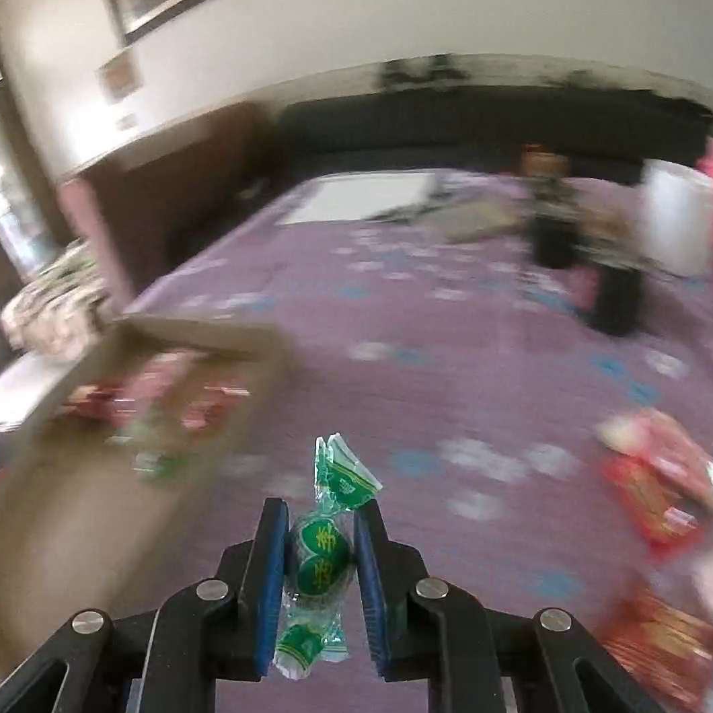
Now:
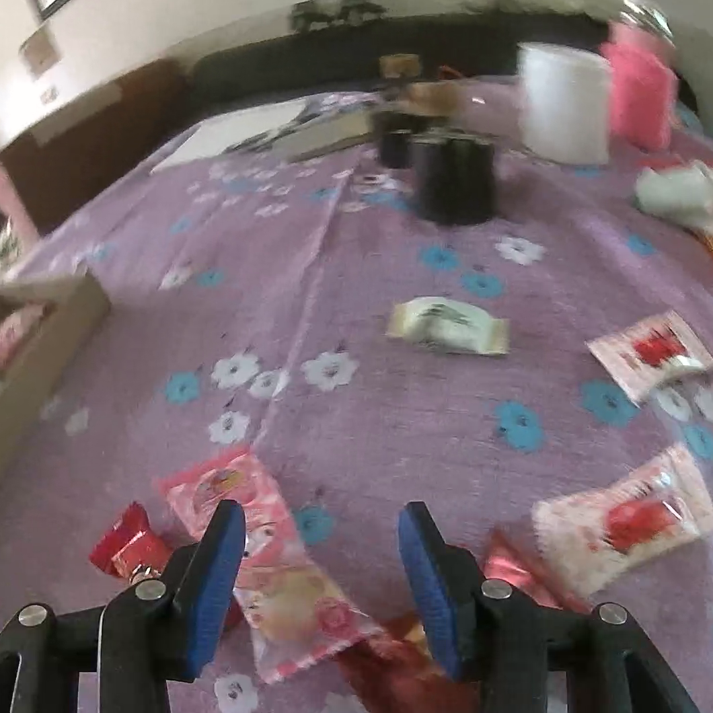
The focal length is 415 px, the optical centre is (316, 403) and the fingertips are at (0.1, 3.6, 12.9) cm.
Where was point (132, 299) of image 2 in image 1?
[319, 364]
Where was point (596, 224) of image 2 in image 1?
out of view
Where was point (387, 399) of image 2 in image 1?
[603, 489]
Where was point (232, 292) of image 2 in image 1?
[436, 375]
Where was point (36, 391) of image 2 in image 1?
[229, 445]
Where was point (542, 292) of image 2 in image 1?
[685, 403]
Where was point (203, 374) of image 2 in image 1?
[431, 452]
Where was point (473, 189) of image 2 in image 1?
[626, 304]
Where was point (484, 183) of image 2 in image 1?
[634, 299]
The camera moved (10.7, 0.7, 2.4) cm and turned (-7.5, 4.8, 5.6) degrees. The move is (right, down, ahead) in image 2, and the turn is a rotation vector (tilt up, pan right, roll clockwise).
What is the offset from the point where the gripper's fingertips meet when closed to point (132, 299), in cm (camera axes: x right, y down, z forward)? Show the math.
Same point in image 1: (319, 364)
Lens distortion: too large to triangulate
Estimated depth ≈ 27.5 cm
Right of the camera ≈ -13.4 cm
Down from the camera ≈ -7.5 cm
From the fingertips = (right, down, depth) − fingertips = (-13.4, -7.5, 27.5) − (0.1, 3.6, 12.9) = (-13.5, -11.1, 14.6) cm
If I closed now, would that point be between the fingertips? no
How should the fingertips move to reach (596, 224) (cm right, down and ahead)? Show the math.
Same point in image 1: out of view, so can't triangulate
Estimated depth ≈ 19.9 cm
Right of the camera ≈ 17.7 cm
Down from the camera ≈ -11.3 cm
From the fingertips = (right, down, depth) − fingertips = (17.7, -11.3, 19.9) − (0.1, 3.6, 12.9) = (17.6, -14.9, 7.0) cm
If I closed now, would that point be between the fingertips? no
